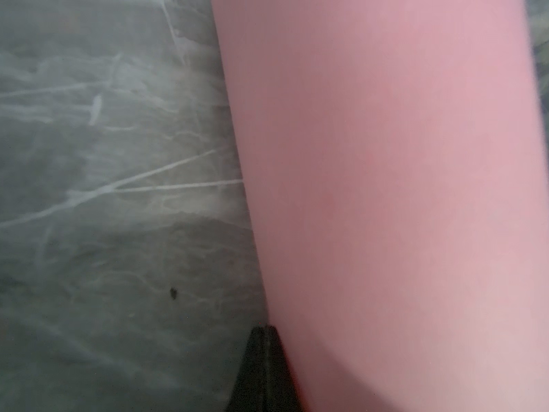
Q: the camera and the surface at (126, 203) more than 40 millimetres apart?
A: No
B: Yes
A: B
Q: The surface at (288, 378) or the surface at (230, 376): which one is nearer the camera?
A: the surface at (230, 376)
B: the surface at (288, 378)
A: B
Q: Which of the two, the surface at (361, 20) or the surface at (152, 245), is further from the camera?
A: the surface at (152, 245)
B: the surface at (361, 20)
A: A
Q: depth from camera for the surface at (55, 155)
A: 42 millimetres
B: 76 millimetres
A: B
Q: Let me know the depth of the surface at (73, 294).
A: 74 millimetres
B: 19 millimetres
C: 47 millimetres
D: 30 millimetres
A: A
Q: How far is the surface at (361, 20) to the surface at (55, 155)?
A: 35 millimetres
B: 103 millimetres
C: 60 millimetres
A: B
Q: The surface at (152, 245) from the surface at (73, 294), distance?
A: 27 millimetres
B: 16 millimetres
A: A
